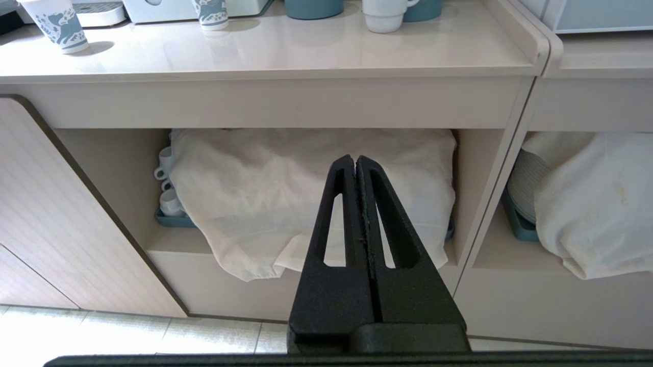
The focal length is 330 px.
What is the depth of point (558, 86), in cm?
45.9
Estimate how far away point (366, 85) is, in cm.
48.7
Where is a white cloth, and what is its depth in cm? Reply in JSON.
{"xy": [248, 176], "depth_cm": 81.5}
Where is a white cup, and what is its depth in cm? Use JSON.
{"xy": [171, 205], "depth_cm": 89.8}
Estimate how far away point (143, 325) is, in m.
1.142
